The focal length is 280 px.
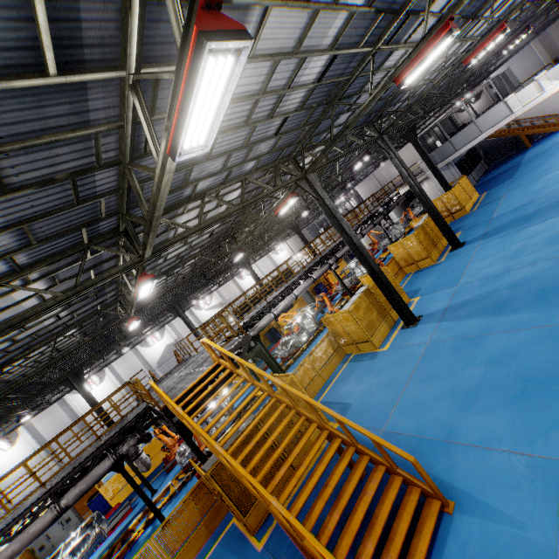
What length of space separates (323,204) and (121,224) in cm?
788

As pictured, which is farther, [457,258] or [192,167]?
[457,258]

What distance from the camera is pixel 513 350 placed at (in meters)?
7.62

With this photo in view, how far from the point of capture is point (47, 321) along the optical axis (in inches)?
414

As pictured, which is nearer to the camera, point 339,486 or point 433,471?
point 433,471

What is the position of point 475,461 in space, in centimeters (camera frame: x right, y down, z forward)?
(407, 378, 580)

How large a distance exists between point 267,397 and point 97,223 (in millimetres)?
12674

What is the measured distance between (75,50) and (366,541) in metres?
8.82

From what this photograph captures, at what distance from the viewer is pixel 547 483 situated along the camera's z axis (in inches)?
188

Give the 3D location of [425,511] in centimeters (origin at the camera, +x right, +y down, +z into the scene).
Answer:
(283, 449, 541)

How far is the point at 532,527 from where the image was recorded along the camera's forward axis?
4.43m

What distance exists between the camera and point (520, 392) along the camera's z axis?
21.2 ft

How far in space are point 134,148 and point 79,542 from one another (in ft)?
53.9

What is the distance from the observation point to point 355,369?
1217 centimetres

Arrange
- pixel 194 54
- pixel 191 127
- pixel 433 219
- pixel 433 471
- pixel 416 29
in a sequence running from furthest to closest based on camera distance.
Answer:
pixel 433 219
pixel 416 29
pixel 433 471
pixel 191 127
pixel 194 54

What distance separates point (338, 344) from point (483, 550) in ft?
31.4

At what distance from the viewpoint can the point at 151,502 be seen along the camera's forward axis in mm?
11305

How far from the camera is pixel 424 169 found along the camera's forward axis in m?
25.5

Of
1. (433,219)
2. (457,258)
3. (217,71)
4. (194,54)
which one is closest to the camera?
(194,54)

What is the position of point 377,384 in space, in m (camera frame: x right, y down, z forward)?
(3.60, 3.85, 10.23)

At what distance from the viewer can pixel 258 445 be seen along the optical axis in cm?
875

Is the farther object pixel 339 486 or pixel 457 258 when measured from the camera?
pixel 457 258

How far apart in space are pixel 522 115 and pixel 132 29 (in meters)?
38.7
